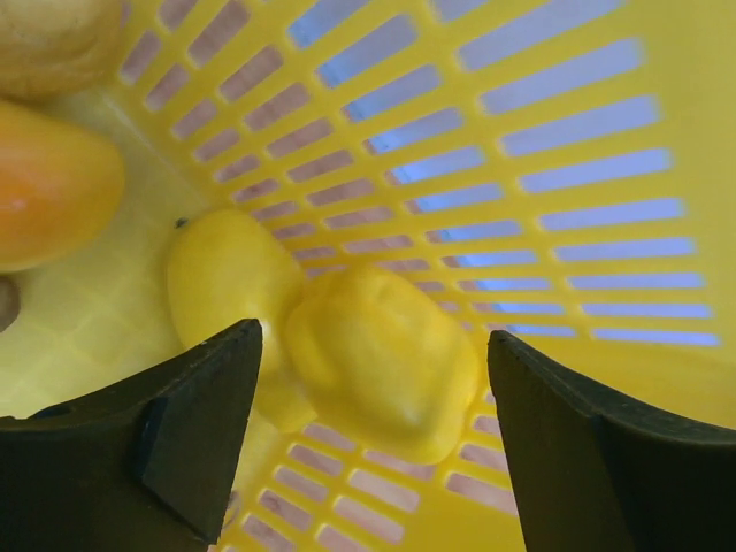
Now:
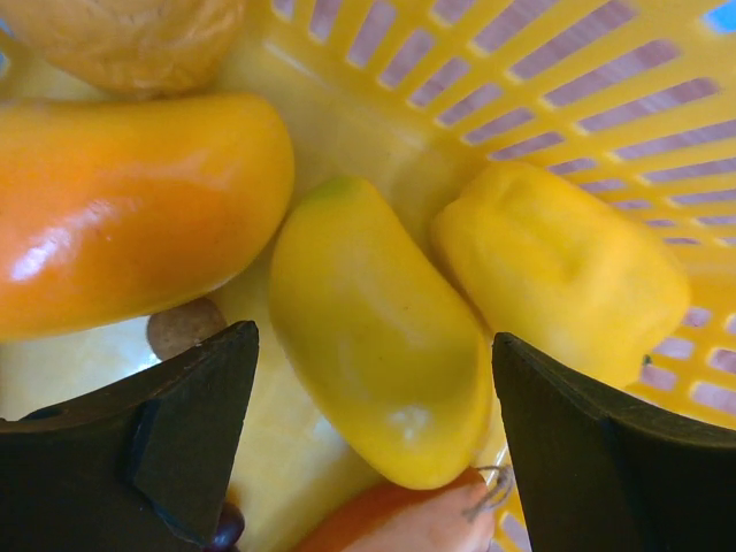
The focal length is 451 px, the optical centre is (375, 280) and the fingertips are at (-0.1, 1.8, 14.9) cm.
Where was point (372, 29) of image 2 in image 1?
[195, 116]
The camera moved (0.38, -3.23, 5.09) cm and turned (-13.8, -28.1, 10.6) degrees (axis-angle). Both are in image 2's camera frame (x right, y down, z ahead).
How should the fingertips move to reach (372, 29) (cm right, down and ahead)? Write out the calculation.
In image 1: (195, 116)
Lens distortion: small, but the shift is too small to rely on once the turn is undone
Depth by eye: about 14.2 cm
Right of the camera = (x - centre x) * depth / focal length = (372 - 375) * 14.2 / 451 = -0.1 cm
Down from the camera = (y - centre y) * depth / focal length = (29 - 280) * 14.2 / 451 = -7.9 cm
Offset = (right, down, depth) - fingertips = (-0.1, -7.9, 14.2) - (-0.1, 1.8, 14.9) = (0.0, -9.7, -0.7) cm
Would the fingertips close on that exact spot? no
